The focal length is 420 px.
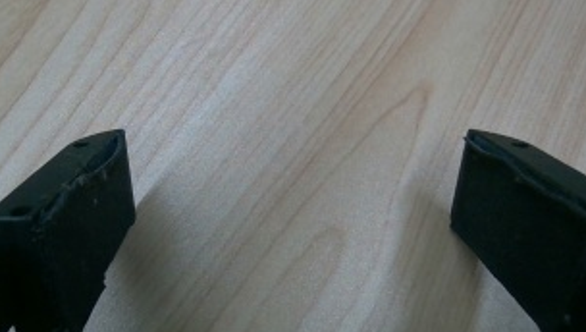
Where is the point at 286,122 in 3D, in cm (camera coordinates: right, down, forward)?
(-0.2, -1.2, 11.3)

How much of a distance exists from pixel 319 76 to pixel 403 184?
38 millimetres

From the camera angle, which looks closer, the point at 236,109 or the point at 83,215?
the point at 83,215

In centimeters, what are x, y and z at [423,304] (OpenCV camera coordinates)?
(2.9, 3.1, 9.6)

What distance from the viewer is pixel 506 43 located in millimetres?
129

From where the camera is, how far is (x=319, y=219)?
0.102 meters

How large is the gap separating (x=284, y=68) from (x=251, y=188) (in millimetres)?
38

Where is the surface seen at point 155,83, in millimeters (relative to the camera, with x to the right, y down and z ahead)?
(-39, -23, 115)

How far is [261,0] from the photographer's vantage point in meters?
0.130

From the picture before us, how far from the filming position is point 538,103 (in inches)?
4.76

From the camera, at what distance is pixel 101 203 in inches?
3.00

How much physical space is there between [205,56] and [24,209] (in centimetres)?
7.2

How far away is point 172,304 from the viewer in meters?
0.092

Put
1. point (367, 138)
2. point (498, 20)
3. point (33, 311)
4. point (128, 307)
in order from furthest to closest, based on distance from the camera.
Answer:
point (498, 20) > point (367, 138) > point (128, 307) > point (33, 311)

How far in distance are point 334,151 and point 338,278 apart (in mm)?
33

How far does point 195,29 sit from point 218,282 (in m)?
0.074

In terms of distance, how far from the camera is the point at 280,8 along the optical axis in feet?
0.424

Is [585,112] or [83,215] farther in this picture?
[585,112]

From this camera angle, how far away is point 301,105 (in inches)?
4.53

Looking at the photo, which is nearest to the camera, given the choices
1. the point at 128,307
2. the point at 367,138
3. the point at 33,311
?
the point at 33,311

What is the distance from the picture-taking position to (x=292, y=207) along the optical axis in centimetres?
10.3

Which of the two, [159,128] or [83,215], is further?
[159,128]

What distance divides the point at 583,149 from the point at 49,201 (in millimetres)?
127
